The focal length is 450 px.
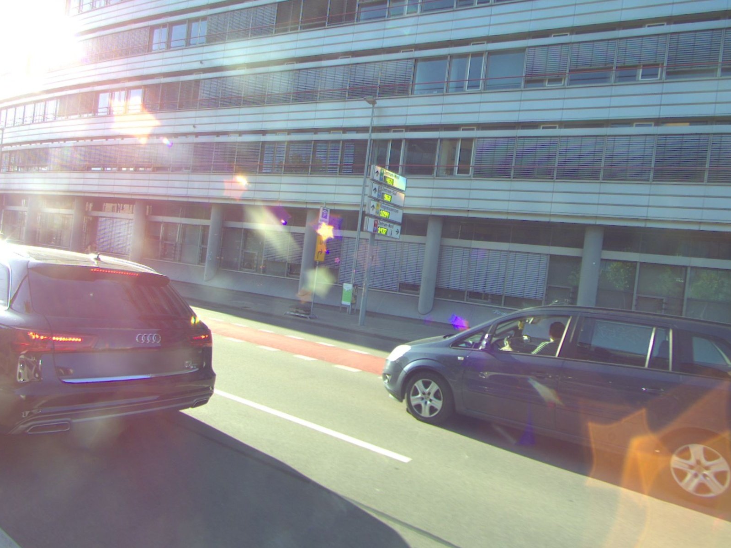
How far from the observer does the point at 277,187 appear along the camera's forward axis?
21430 mm

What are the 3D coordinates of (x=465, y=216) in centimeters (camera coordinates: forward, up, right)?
(1759, 215, 392)

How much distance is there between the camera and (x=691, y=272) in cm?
1543

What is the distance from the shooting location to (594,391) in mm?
4442

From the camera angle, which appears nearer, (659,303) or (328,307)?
(659,303)

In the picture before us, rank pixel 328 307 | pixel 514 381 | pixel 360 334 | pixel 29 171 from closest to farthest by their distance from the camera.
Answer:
pixel 514 381, pixel 360 334, pixel 328 307, pixel 29 171

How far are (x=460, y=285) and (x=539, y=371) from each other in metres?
14.0

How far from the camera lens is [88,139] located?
28328mm

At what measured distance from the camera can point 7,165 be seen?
3353 centimetres

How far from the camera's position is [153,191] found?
25.2 meters

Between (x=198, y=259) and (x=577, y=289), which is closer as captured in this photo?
(x=577, y=289)

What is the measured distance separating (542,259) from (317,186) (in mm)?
10053

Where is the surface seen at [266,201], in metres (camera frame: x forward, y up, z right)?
(21.81, 3.33, -4.74)

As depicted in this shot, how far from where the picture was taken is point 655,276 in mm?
15964

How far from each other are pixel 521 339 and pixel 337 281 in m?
15.2

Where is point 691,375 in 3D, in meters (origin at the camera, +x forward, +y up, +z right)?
(4.13, -0.91, 3.03)

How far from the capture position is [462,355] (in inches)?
207

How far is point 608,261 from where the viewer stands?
16.5m

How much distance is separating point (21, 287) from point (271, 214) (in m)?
20.4

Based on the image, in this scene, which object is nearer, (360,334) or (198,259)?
(360,334)

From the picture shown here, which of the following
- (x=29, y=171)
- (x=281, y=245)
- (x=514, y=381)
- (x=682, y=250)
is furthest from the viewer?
(x=29, y=171)

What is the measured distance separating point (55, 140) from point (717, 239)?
36.3 meters

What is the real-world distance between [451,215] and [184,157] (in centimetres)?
1505
